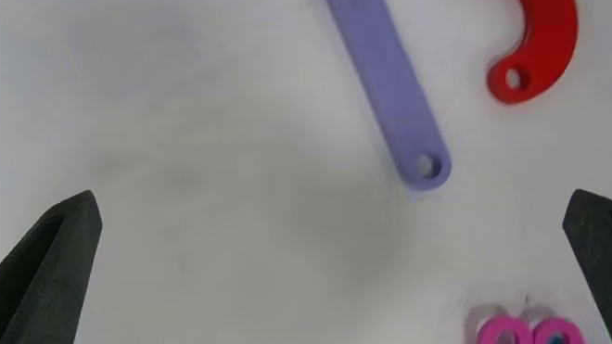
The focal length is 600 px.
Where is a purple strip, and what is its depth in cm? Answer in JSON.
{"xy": [387, 71], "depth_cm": 21.2}
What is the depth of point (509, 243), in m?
0.224
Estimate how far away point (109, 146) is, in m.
0.201
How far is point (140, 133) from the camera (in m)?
0.203
